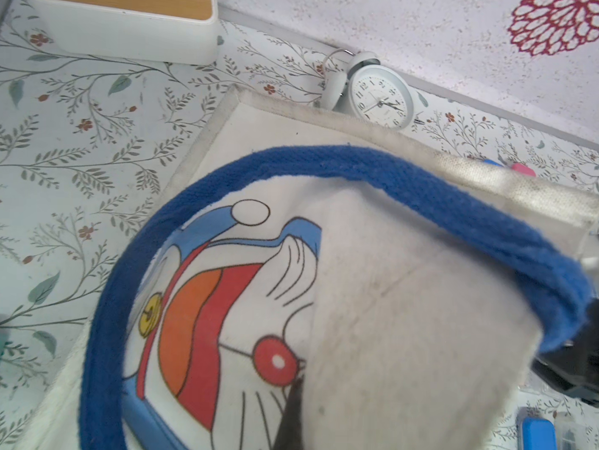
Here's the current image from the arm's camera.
Measured from the camera, the spot at pixel 120,170 is 32.5 centimeters away.
The depth of the spot at pixel 187,132 is 35.4 centimeters.
The camera sees the spot at pixel 505,429 at a depth of 35.6 centimeters.
